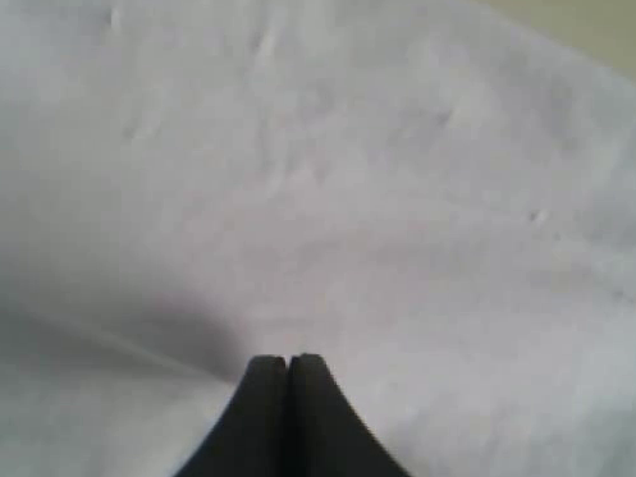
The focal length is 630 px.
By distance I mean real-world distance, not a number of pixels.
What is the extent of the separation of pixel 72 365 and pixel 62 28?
0.082 metres

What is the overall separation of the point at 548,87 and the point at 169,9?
0.100 m

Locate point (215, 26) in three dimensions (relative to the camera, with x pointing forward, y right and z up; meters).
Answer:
(0.160, -0.026, 0.055)

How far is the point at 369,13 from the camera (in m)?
0.165

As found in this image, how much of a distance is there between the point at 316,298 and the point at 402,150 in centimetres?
4.3

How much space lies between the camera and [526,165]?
0.163 metres

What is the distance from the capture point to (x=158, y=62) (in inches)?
6.14

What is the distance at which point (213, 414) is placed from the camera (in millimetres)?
146

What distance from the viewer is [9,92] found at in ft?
0.490

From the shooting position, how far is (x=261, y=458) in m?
0.082

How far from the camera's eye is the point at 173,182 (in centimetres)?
15.2

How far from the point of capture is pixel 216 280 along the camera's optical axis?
150mm

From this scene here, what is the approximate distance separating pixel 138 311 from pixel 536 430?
3.85 inches

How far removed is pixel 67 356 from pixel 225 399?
1.49 inches

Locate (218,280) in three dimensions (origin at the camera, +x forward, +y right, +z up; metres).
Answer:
(0.150, -0.024, -0.010)

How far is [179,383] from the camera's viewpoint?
0.480 feet

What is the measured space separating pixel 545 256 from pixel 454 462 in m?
0.054

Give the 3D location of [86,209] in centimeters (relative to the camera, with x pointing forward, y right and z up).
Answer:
(14.8, -5.5, 0.7)
